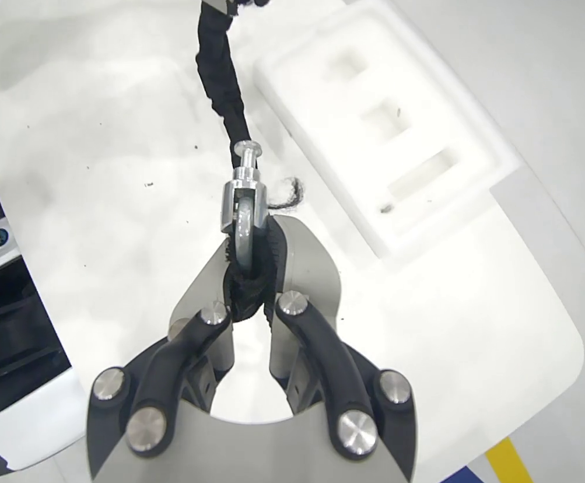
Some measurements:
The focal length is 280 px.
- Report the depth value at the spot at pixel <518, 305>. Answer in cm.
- I'd say 39 centimetres.
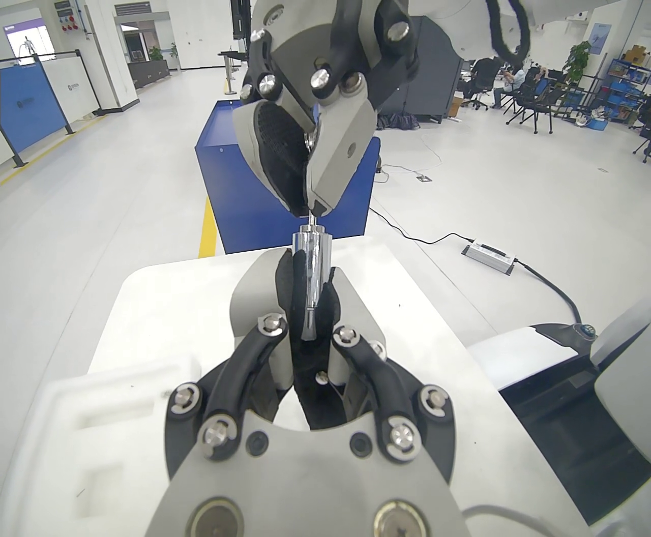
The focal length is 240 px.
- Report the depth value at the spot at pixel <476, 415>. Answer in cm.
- I'd say 32 centimetres.
